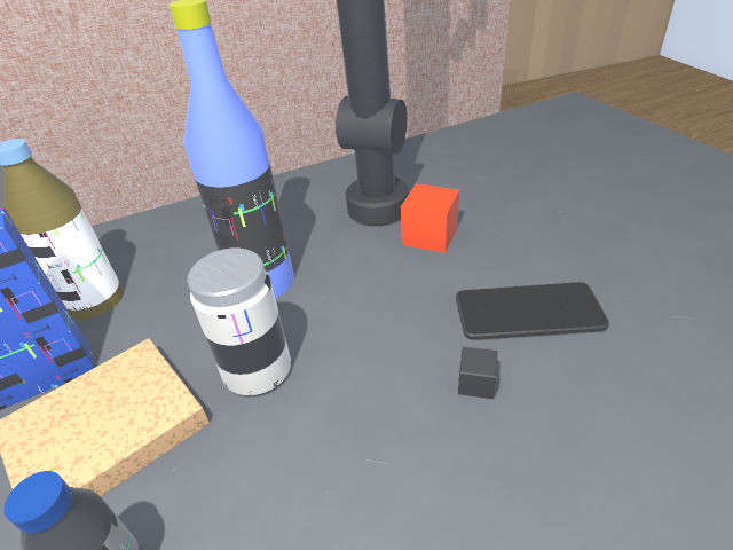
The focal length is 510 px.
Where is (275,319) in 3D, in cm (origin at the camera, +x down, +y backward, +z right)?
(3.9, -44.3, -8.0)

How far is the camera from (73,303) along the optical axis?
56.1 centimetres

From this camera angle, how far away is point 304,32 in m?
0.94

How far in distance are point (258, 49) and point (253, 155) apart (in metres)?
0.55

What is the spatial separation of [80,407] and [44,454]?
4.7 cm

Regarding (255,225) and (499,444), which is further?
(255,225)

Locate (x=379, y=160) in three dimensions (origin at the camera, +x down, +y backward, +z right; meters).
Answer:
(-0.143, -0.635, 0.017)

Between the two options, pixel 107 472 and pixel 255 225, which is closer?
pixel 107 472

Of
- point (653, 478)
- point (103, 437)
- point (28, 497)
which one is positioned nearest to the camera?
point (28, 497)

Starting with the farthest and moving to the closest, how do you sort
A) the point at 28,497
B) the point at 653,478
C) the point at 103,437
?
the point at 103,437 → the point at 653,478 → the point at 28,497

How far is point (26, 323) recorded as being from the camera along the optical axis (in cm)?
45.3

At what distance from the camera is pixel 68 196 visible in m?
0.51

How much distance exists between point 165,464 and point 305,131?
779 millimetres

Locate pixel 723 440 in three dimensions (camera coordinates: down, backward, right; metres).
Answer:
(0.133, -0.406, 0.287)

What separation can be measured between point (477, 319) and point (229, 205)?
0.897 feet

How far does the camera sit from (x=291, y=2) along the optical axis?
906 millimetres

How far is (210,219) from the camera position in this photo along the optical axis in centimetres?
52.1

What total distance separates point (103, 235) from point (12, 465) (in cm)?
37.8

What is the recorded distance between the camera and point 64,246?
20.49 inches

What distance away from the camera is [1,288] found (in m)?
0.43

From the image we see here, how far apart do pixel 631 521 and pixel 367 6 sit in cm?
51.3

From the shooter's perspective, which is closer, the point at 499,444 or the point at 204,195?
the point at 499,444

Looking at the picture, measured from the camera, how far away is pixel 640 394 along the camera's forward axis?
445 millimetres
